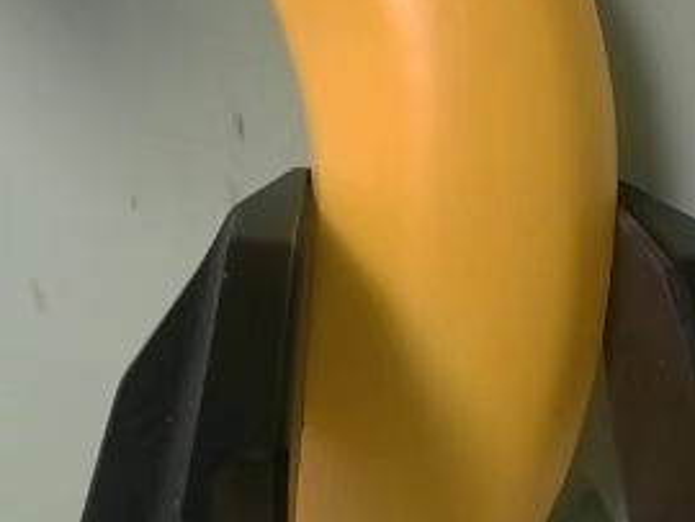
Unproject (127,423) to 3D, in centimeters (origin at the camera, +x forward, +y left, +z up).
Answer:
(8.8, 1.8, -1.3)

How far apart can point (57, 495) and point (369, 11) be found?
0.099 meters

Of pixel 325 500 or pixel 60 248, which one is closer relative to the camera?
pixel 325 500

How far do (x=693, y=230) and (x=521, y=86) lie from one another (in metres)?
0.025

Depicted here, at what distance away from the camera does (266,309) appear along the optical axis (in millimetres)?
97

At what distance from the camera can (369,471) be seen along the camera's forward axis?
11.7 centimetres

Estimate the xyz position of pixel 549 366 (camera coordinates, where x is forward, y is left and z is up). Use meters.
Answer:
(0.110, -0.022, -0.011)

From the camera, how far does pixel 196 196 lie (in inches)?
6.00

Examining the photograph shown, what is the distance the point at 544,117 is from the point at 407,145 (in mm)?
15

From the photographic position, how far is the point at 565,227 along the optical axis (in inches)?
4.22

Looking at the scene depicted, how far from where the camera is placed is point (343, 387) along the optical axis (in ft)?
0.383

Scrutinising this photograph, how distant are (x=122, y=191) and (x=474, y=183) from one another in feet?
0.230

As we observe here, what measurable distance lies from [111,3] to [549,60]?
78 millimetres

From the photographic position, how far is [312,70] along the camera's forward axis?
0.115m

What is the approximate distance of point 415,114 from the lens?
106mm

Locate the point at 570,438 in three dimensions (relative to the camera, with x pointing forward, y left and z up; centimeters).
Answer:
(11.7, -2.5, -2.0)

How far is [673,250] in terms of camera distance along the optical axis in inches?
4.15

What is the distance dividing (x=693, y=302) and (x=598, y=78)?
0.027 m

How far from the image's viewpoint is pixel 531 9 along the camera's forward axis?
0.105 m

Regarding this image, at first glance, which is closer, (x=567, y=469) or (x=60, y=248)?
(x=567, y=469)

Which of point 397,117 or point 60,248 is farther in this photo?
point 60,248
